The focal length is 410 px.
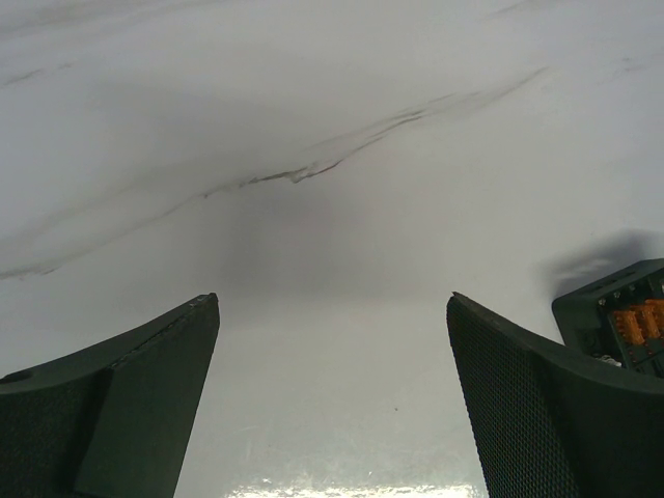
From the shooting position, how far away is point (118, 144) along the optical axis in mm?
213

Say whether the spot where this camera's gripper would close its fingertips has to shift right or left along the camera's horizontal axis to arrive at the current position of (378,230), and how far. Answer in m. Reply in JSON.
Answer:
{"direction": "right", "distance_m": 0.033}

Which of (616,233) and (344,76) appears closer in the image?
(344,76)

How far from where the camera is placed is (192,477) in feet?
0.658

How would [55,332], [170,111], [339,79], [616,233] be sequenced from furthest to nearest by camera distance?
[616,233] > [339,79] > [170,111] > [55,332]

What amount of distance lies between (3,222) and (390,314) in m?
0.204

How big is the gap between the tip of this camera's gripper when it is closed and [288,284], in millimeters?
75

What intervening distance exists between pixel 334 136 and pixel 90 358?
0.184 meters

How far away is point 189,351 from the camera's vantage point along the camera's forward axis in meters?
0.124

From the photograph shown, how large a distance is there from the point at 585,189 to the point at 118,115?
29.2 centimetres

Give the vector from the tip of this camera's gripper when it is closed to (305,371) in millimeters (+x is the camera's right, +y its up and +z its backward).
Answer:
(-8, -47, -68)

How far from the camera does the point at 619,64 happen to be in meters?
0.291

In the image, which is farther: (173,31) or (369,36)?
(369,36)

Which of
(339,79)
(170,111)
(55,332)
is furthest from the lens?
(339,79)

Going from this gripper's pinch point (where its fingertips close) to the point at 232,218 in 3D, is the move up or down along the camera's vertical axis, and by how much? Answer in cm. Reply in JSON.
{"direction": "up", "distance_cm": 3.6}

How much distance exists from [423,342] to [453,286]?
0.038 metres

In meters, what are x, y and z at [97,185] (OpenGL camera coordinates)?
(-0.122, 0.034, -0.209)

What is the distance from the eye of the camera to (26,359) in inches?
7.59

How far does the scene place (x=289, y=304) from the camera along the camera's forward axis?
22.1 centimetres

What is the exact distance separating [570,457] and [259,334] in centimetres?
16.7

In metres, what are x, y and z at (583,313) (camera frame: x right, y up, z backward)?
(0.149, -0.037, -0.239)

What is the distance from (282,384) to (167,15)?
0.706ft

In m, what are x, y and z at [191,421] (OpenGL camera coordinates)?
(-0.044, -0.053, -0.126)

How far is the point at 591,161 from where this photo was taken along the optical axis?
0.905ft

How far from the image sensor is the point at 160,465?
10.5cm

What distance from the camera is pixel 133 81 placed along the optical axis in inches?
8.61

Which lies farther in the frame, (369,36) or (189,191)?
(369,36)
